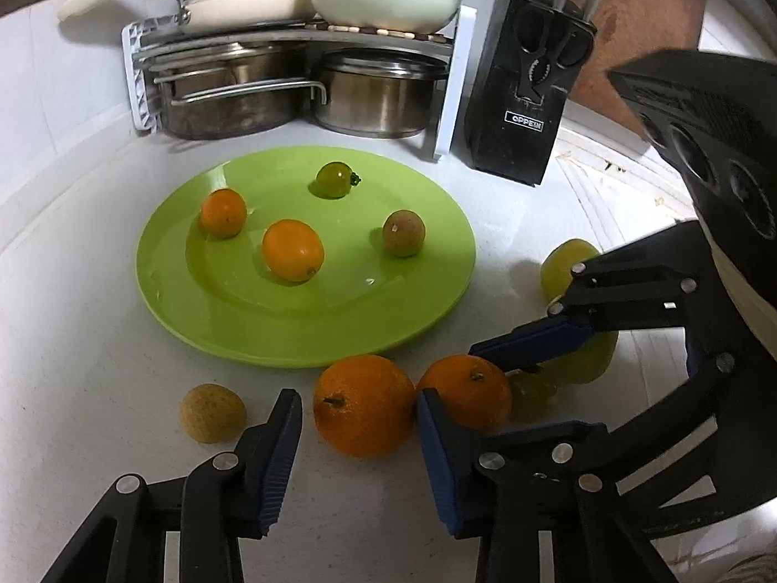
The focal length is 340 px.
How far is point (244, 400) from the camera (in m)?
0.148
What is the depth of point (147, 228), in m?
0.192
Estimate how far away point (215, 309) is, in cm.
16.5
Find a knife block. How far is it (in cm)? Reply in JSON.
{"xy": [509, 133], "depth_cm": 29.0}
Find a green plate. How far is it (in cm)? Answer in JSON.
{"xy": [211, 291], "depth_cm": 17.7}
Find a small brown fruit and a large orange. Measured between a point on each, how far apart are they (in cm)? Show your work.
Small brown fruit: pixel (405, 228), depth ~ 19.7 cm
Large orange: pixel (364, 398), depth ~ 11.6 cm
Gap in the image plane ~ 8.3 cm
Depth gap = 19.7 - 11.6 = 8.1 cm
Straight-line distance = sqrt(gap in the image plane**2 + depth gap**2) = sqrt(8.3**2 + 8.1**2) = 11.6 cm
